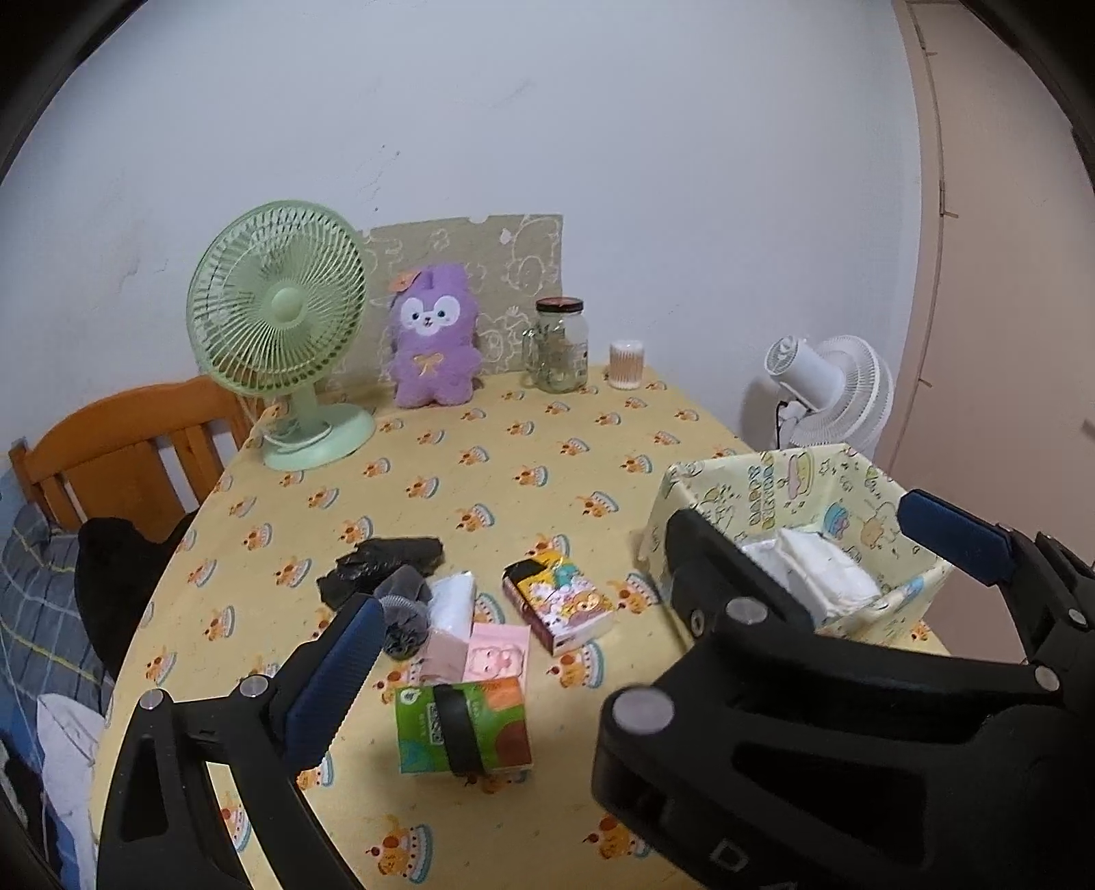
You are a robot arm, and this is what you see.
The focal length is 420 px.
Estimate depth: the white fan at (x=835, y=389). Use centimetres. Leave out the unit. 67.7
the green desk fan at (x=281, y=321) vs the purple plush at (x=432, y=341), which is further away purple plush
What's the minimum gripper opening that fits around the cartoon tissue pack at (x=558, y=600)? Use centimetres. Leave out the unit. 5.1
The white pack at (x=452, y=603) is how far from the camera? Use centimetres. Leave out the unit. 28.0
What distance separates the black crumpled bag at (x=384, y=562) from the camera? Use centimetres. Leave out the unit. 28.1
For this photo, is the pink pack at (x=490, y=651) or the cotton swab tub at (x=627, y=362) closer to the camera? pink pack
